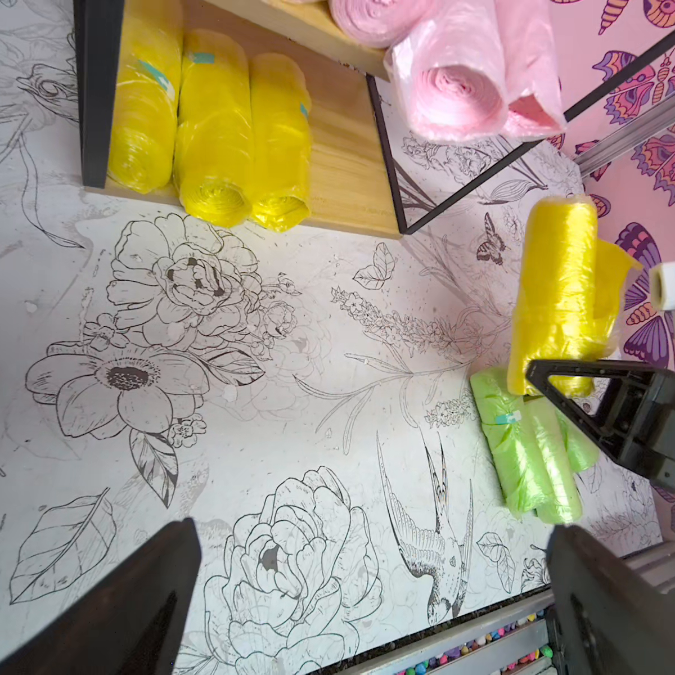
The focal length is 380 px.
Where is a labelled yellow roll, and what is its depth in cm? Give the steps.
Position in the image: (212, 160)
Opposite edges: (210, 222), (220, 33)
Span in pixels = √((220 − 210)² + (222 − 33)²) = 189 px
Real span ≈ 14.3 cm
Distance = focal length × real span ÷ span in pixels = 380 × 14.3 ÷ 189 = 28.8 cm
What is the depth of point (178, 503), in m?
0.246
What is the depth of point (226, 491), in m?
0.264
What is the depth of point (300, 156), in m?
0.306
